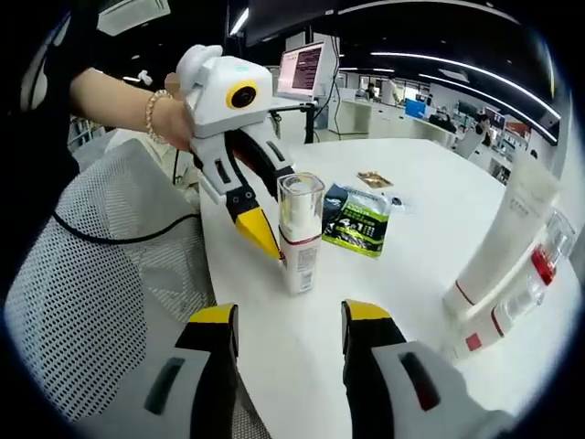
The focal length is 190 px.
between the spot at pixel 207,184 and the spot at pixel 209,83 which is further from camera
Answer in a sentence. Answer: Comparing the spot at pixel 209,83 and the spot at pixel 207,184, the more distant object is the spot at pixel 207,184.
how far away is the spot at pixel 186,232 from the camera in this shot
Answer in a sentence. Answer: The spot at pixel 186,232 appears at a camera distance of 26.4 cm.
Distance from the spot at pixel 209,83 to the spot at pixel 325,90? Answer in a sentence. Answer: distance from the spot at pixel 325,90 to the spot at pixel 209,83 is roughly 60.1 cm
